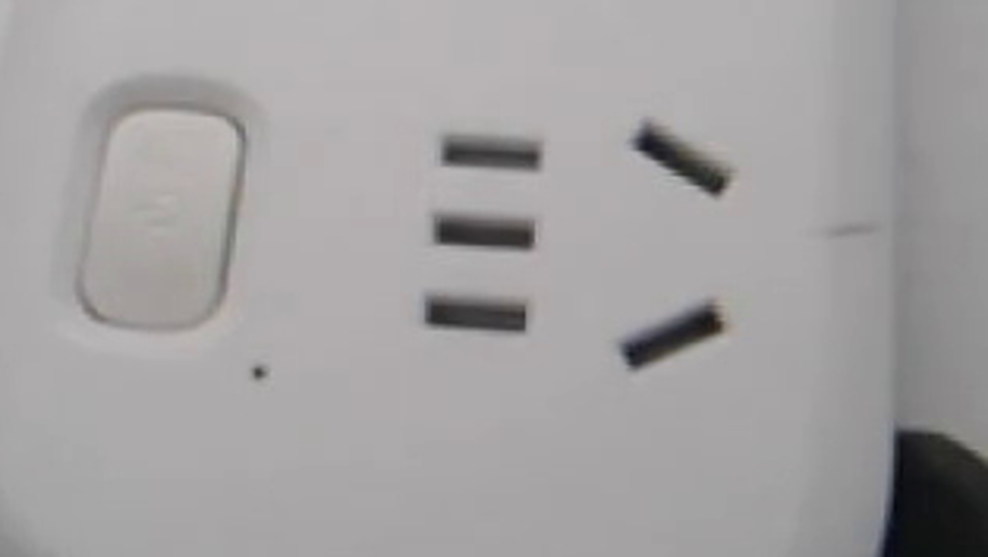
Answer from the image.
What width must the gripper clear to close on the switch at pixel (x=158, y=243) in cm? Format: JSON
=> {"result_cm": 1.1}
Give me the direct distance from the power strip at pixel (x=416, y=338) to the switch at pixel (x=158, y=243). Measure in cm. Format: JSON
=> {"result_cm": 2.1}
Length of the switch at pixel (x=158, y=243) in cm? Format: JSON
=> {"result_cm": 1.7}
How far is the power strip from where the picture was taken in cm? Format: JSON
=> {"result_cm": 11.2}
